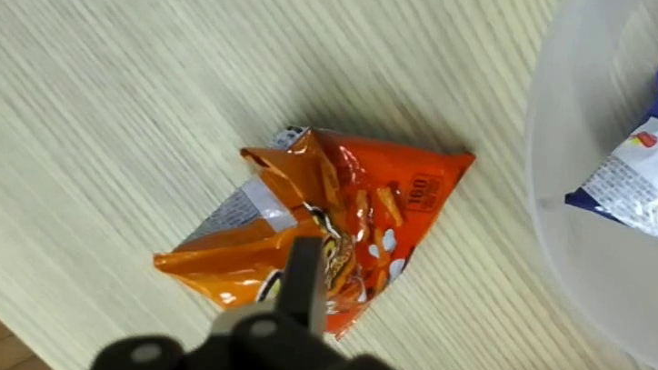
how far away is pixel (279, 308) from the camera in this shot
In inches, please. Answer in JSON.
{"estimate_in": 5.0}
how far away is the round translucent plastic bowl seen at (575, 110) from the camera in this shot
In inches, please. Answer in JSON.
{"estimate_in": 11.1}
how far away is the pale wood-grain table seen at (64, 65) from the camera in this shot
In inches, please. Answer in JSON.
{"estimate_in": 12.0}
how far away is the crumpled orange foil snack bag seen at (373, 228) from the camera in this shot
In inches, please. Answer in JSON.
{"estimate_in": 10.4}
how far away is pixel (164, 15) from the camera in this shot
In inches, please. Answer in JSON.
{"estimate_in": 11.4}
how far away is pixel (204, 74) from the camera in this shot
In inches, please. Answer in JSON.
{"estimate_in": 11.7}
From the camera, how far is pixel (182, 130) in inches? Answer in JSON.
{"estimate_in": 12.2}
